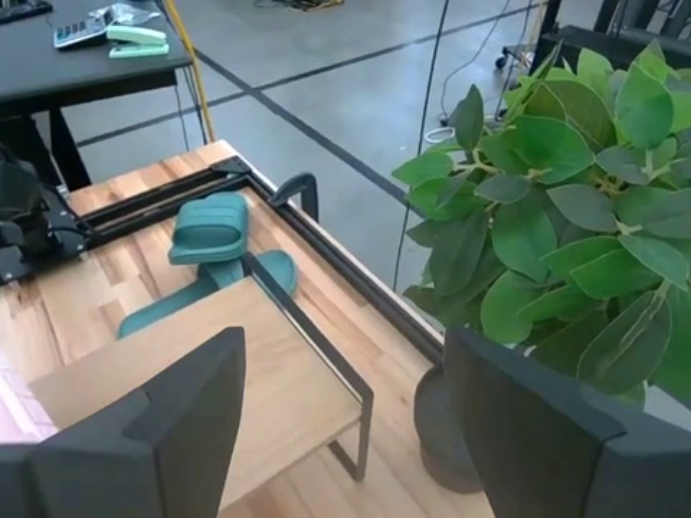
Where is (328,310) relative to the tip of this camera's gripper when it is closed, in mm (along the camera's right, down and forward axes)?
(-26, 55, 568)

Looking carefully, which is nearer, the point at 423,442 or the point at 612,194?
the point at 612,194

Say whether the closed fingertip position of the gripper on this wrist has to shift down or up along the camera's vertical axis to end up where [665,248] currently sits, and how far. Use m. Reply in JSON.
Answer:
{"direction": "up", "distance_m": 0.023}

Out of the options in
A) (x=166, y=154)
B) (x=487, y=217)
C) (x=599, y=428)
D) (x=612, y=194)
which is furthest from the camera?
(x=166, y=154)

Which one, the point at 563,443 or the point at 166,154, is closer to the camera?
the point at 563,443

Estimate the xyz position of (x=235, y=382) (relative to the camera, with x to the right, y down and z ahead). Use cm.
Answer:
(-2.2, 2.4, 9.0)

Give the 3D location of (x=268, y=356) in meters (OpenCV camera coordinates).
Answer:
(-0.074, 0.093, 0.440)

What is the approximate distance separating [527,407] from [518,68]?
3811 mm

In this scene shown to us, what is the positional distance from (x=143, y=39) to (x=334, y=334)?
2.697 feet

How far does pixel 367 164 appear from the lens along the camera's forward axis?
2.722 metres

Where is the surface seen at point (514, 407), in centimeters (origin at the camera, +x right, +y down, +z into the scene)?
(2.8, 2.5, 8.1)

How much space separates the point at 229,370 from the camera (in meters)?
0.085

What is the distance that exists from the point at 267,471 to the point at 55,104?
3.051 ft

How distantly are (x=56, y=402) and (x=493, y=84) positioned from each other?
3.654m

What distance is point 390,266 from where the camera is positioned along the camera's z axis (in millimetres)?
2103

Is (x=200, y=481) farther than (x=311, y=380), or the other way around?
(x=311, y=380)

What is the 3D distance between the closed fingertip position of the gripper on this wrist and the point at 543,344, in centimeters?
14.3

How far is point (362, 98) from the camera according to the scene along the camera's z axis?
335.7 centimetres

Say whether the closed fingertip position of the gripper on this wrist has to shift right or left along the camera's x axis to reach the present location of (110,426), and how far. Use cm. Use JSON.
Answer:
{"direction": "left", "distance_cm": 3.2}

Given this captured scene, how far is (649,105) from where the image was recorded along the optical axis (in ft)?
0.668

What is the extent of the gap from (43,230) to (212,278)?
11.71 inches

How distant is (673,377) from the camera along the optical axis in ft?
0.632

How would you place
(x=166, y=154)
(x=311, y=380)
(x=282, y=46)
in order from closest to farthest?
(x=311, y=380) → (x=166, y=154) → (x=282, y=46)

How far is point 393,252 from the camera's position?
2.166 metres

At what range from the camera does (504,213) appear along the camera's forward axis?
0.228 m

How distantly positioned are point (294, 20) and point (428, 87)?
2.078 meters

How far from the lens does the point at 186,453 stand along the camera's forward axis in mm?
64
